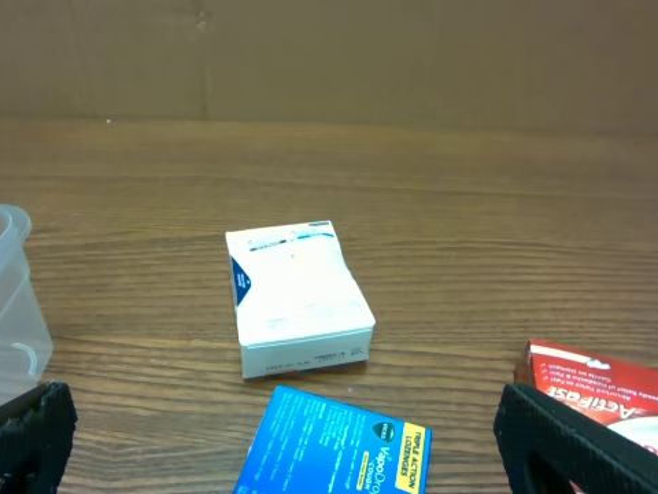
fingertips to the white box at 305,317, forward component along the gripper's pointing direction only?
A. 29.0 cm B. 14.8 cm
B
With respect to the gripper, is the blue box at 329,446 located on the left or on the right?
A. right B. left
A
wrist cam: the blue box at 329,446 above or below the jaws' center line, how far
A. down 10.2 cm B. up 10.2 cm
A
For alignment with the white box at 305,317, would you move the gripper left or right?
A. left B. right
B
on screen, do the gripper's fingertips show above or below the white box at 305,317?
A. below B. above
A
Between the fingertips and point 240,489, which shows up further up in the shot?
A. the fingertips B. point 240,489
A
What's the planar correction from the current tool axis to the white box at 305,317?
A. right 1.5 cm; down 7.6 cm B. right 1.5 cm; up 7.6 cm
A
